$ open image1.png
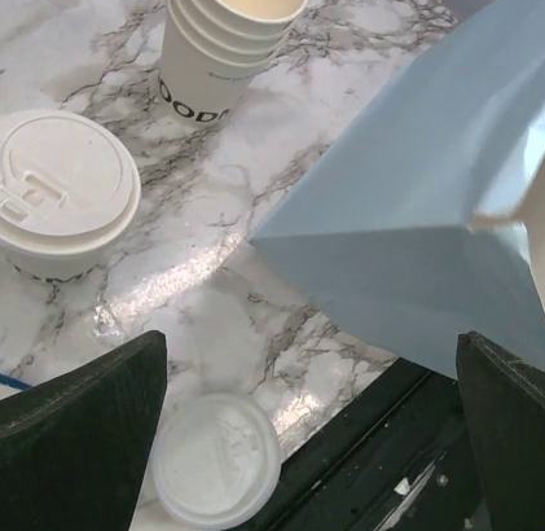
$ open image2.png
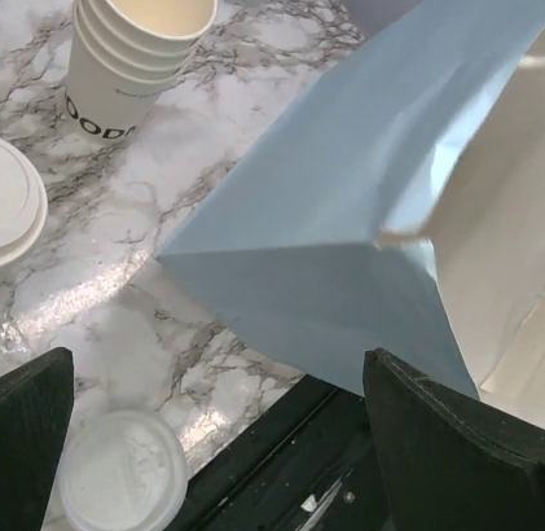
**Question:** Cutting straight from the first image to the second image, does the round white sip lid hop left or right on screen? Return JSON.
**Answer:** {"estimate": "left"}

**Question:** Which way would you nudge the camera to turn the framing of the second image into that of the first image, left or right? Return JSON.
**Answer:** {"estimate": "left"}

